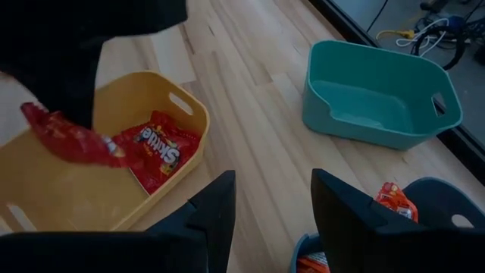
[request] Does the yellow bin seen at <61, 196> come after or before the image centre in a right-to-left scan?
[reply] After
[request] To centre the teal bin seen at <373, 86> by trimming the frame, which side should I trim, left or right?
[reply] Left
